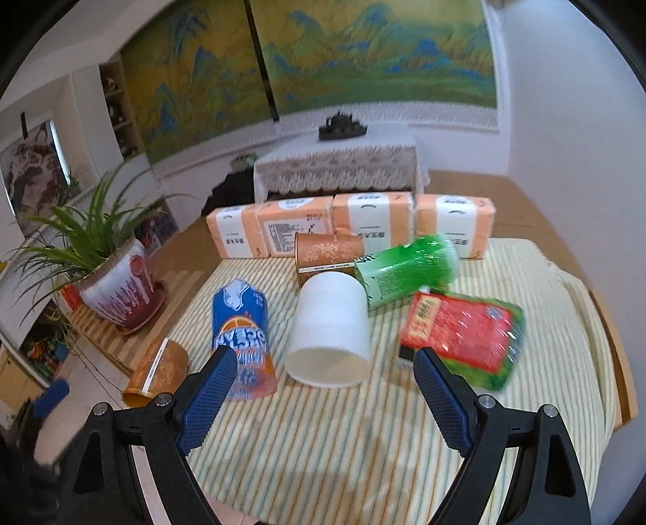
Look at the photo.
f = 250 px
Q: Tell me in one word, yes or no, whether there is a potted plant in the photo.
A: Yes
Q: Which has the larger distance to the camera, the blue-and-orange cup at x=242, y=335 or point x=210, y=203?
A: Farther: point x=210, y=203
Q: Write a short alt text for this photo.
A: A two-jawed gripper reaches toward paper cups and packets on a striped cloth in a room with landscape paintings.
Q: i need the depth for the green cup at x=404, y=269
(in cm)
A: I'd say 26 centimetres.
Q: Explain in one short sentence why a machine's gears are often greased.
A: Grease reduces friction and wear between the gear teeth as they mesh.
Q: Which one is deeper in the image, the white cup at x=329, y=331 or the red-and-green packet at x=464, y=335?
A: the white cup
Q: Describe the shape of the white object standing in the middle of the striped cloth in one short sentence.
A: It is a tapered cylinder, wider at one end than the other.
